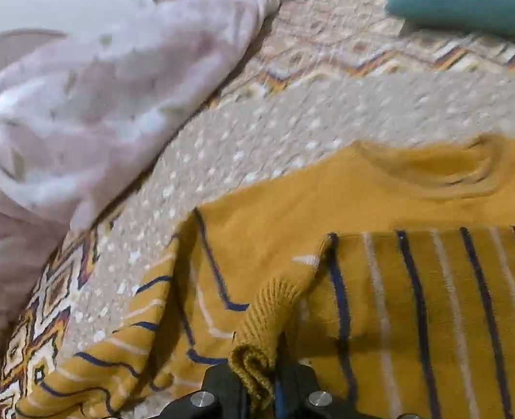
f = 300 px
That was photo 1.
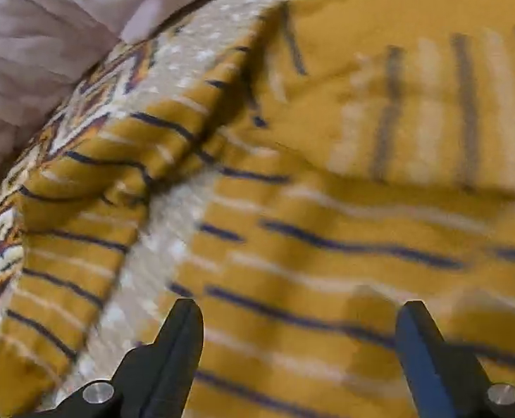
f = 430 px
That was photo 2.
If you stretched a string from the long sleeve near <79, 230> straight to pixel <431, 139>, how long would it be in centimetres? Roughly 26.5cm
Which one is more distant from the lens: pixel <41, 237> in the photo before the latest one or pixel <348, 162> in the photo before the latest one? Pixel <41, 237> in the photo before the latest one
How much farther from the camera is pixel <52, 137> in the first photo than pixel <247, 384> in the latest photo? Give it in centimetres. 15.4cm
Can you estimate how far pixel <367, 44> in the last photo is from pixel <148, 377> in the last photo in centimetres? Roughly 25.3cm
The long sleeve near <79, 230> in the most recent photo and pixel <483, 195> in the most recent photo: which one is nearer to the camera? Pixel <483, 195> in the most recent photo
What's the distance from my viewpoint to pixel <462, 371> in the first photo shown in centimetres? Roughly 10.5cm
